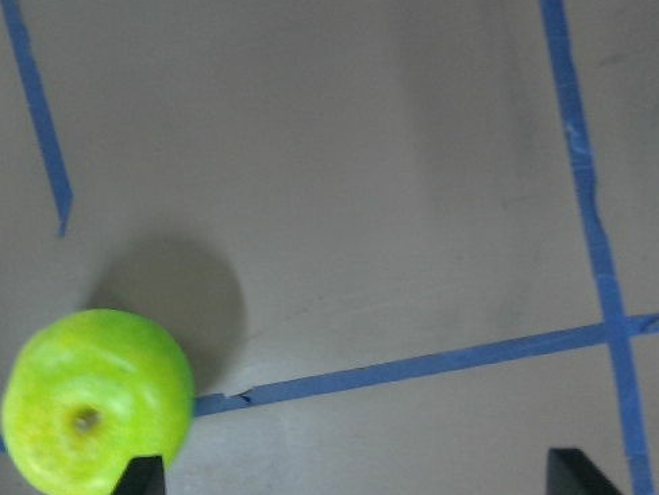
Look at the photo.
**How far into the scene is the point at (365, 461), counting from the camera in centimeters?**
Maybe 31.5 cm.

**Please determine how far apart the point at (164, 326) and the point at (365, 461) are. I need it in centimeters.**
Roughly 12.1 cm in a straight line.

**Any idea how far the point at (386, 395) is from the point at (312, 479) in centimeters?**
Somewhere around 5.9 cm.

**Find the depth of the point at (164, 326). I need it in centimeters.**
That's 31.2 cm.

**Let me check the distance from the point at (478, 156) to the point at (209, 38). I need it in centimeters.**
The distance is about 13.4 cm.

